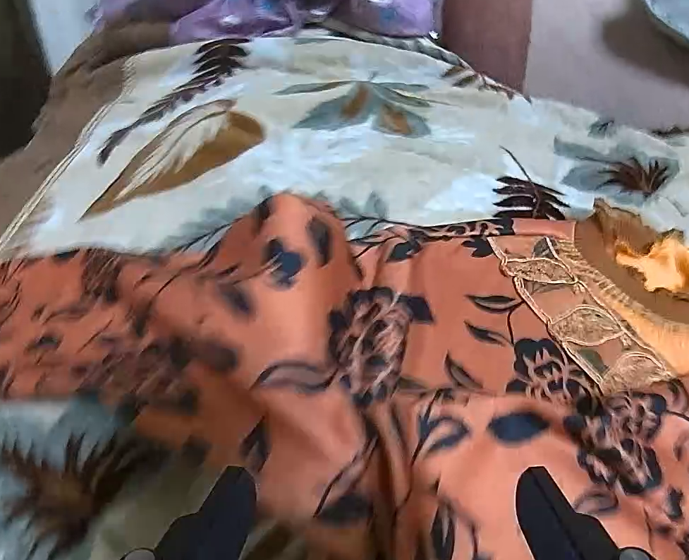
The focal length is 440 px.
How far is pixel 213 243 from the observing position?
0.876 feet

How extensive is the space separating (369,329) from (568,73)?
43.4cm

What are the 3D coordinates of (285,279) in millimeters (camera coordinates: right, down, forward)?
(-27, -1, 197)

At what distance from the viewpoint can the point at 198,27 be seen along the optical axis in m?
0.435

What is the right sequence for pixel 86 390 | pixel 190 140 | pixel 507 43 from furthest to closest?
pixel 507 43
pixel 190 140
pixel 86 390

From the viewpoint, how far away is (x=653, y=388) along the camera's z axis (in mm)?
194

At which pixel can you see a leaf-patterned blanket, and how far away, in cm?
(244, 157), 32.6 cm

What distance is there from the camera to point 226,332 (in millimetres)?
183

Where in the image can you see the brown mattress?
(14, 186)

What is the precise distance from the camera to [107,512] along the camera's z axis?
15.1cm

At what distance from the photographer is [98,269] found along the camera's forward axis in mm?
242

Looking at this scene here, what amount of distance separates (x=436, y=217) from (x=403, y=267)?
0.210 feet

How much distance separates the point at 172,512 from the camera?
0.505 feet

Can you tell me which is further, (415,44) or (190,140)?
(415,44)

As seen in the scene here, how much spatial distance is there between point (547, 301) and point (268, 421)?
174mm

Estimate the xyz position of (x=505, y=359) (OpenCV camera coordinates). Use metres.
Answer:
(0.084, 0.039, 0.210)

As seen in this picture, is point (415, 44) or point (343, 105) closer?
point (343, 105)

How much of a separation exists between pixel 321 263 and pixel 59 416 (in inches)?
6.41

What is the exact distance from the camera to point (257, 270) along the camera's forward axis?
0.202 m
